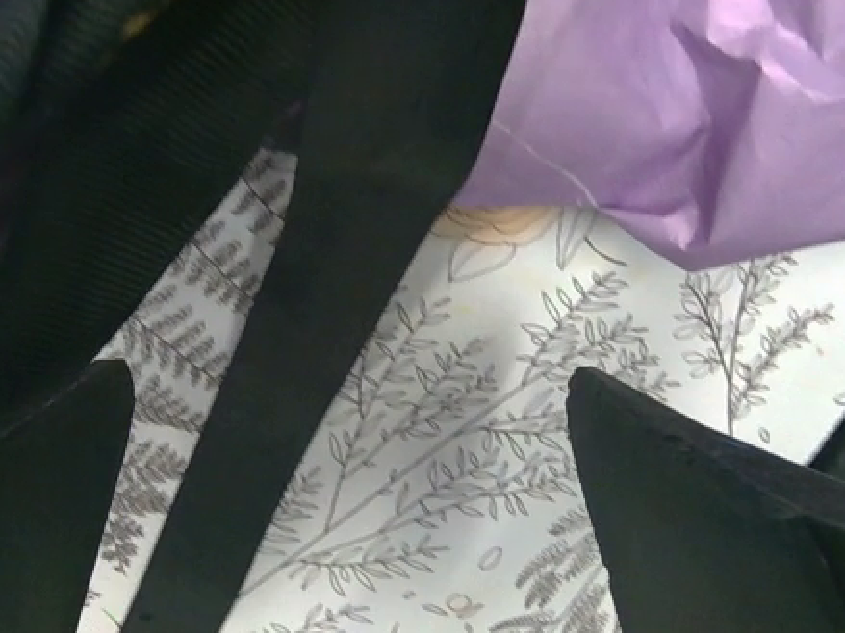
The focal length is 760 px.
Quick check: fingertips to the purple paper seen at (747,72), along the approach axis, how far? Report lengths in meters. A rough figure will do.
0.02 meters or so.
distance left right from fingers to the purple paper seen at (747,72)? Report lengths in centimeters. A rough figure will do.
My estimate is 6 centimeters right.
